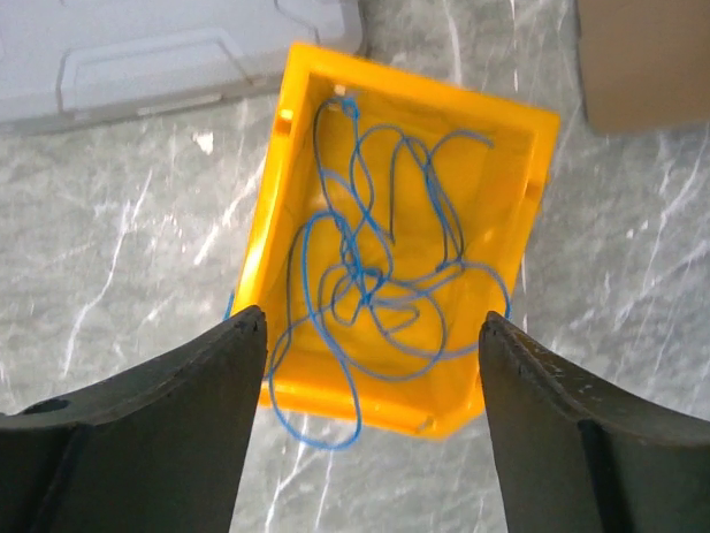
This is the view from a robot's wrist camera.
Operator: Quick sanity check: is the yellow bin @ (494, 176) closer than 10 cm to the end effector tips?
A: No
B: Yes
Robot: A
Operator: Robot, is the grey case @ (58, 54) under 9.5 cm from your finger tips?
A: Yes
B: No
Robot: B
